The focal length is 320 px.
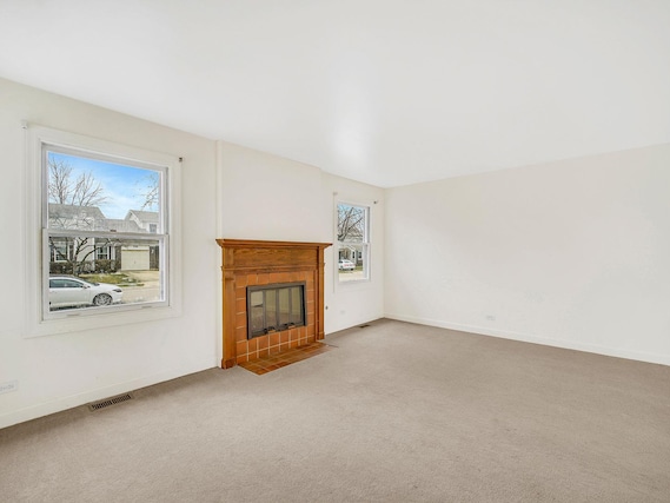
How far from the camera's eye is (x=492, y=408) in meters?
2.73

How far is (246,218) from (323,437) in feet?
8.39

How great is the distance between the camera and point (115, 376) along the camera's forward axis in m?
2.92

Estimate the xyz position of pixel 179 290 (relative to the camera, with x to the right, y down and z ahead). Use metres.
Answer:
(-1.61, 0.40, 3.37)

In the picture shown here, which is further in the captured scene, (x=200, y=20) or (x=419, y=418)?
(x=419, y=418)

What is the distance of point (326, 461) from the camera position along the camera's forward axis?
2032mm

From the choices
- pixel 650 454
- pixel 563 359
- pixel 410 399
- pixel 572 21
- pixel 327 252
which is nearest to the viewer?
pixel 572 21

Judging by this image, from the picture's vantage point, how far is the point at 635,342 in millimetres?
3917

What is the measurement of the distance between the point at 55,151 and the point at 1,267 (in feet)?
3.31

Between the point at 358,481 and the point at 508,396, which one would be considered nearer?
the point at 358,481

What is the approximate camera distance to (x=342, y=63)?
2168mm

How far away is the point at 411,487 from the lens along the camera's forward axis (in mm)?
1806

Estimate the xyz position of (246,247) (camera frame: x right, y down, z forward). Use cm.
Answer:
(-104, -4, 385)

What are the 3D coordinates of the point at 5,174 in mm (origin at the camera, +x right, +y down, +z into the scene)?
(-2441, -567, 2425)

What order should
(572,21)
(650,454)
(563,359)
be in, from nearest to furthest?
(572,21)
(650,454)
(563,359)

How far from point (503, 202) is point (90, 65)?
199 inches

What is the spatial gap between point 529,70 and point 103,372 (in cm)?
414

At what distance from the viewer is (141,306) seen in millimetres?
3117

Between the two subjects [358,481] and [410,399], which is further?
[410,399]

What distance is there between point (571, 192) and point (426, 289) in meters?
2.55

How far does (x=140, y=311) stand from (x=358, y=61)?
9.42 feet

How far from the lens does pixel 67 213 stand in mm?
2763

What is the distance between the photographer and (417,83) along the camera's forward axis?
7.91 feet
